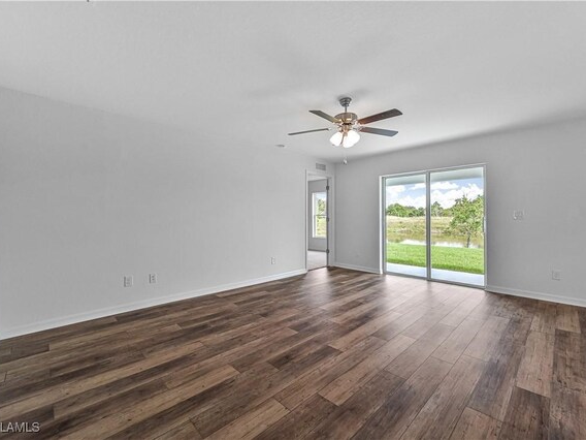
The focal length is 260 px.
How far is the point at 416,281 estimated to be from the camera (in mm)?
5015

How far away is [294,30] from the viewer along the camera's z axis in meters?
1.93

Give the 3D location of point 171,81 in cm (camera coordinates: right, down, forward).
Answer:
(-123, -142, 270)

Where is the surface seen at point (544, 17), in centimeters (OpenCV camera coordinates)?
(173, -139, 176)

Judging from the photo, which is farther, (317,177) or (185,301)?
(317,177)

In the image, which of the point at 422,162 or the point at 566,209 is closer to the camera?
the point at 566,209

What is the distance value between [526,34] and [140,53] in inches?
120

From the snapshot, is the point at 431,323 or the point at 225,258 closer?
the point at 431,323

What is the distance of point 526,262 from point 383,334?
305 centimetres

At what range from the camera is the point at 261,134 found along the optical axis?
4.40 m

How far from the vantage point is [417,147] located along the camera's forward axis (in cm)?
512

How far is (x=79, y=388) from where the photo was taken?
6.39 feet

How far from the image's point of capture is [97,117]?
339 cm

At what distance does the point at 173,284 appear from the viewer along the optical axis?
398 cm

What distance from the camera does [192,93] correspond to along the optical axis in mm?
2959

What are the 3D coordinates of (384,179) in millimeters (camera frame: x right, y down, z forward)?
(2086, -926, 5899)

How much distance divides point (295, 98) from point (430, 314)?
316cm

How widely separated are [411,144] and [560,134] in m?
2.06

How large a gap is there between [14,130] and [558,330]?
633 centimetres

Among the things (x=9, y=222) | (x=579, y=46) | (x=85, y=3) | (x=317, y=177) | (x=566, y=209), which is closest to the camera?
(x=85, y=3)

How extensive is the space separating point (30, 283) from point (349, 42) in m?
4.03

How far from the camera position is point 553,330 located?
111 inches

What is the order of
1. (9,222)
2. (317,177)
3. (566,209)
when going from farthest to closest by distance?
(317,177), (566,209), (9,222)
